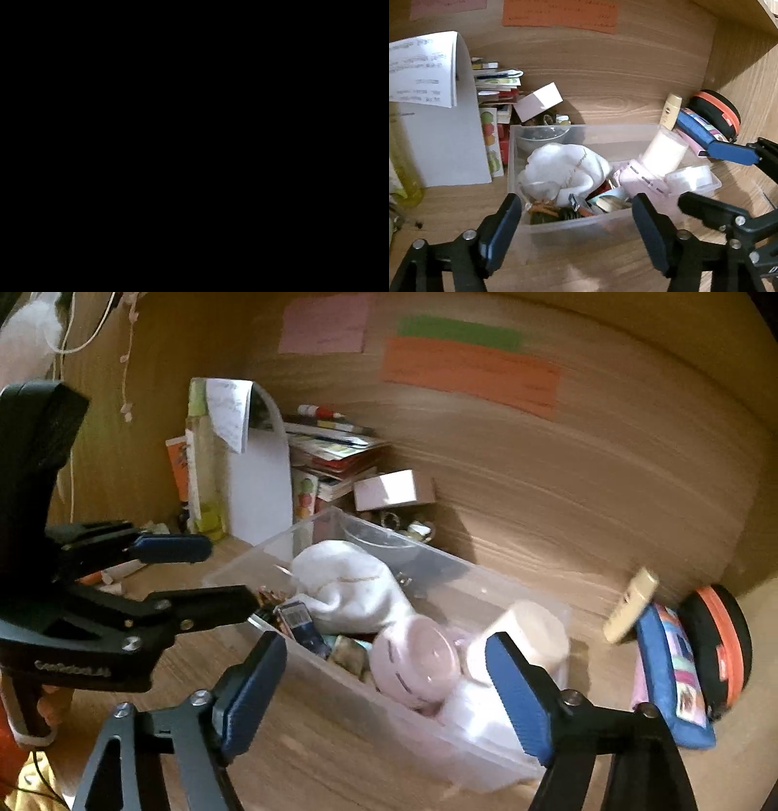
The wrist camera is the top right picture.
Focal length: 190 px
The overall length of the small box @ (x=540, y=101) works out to 7 cm.
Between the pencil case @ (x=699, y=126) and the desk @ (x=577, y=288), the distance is 40 cm.
